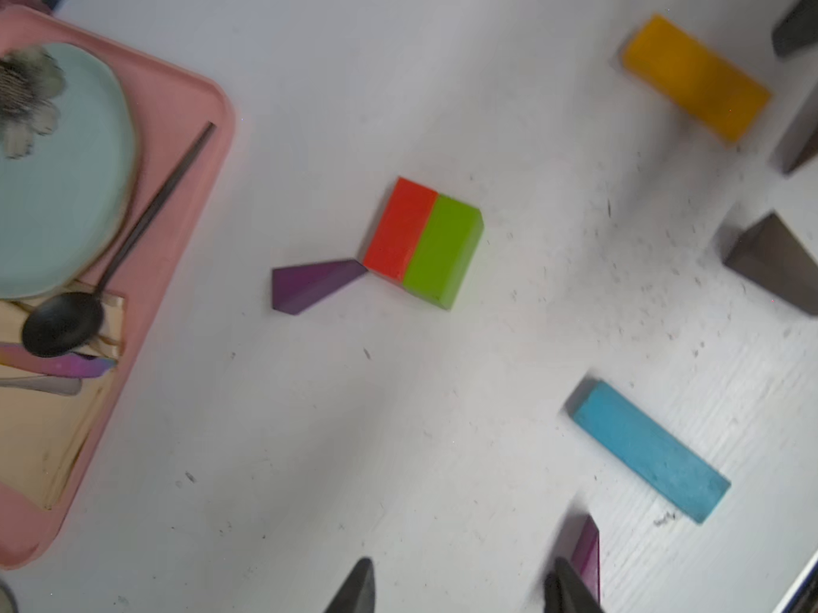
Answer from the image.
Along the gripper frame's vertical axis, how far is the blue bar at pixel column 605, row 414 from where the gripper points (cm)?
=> Down by 5.4 cm.
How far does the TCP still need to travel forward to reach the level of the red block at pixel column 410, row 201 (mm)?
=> 207 mm.
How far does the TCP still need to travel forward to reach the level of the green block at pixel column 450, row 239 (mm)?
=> 191 mm.
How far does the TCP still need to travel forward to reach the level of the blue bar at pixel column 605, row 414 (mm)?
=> 136 mm.
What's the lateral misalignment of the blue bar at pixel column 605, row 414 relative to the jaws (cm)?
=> Right by 8.9 cm.
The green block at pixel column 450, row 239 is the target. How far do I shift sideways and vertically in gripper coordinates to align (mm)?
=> Left by 5 mm, up by 32 mm.
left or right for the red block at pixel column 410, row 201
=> Left.
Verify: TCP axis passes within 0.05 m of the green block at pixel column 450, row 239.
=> Yes.
